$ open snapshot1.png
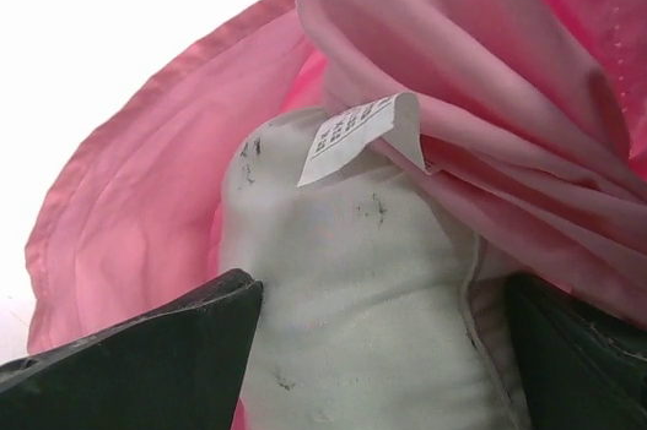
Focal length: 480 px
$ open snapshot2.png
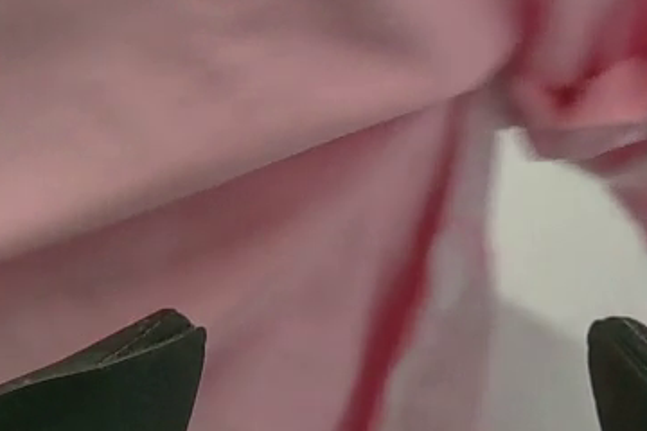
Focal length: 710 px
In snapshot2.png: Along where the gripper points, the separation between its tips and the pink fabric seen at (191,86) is 47 mm.
